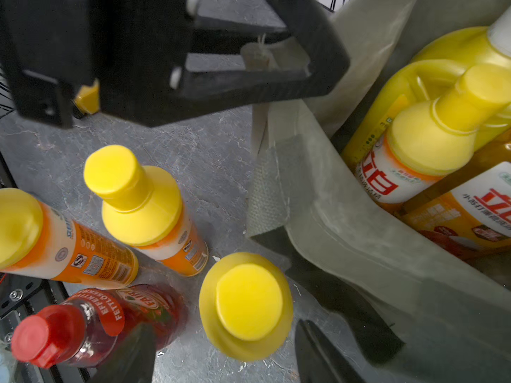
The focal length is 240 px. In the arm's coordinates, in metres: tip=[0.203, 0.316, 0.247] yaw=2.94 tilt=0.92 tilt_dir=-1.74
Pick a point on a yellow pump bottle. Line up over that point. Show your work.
Yellow pump bottle: at (4, 231)
Spot straight below the gripper: (225, 332)
Gap right in the picture ≈ -0.143 m
Gap up in the picture ≈ 0.049 m
Picture right, in the arm's axes = (cos(yaw), sin(yaw)) = (cos(2.94), sin(2.94)) = (-0.980, 0.200)
Picture up, in the arm's axes = (-sin(yaw), cos(yaw)) = (-0.200, -0.980)
Move = gap right · picture right + gap up · picture up = -0.143 · (-0.980, 0.200) + 0.049 · (-0.200, -0.980) = (0.130, -0.077) m
Goal = tip + move = (0.203, 0.316) + (0.130, -0.077) = (0.333, 0.239) m
Length of the move = √(0.130² + (-0.077)²) = 0.151 m
Already lined up (within 0.02 m)? 0.151 ≥ 0.02, so no
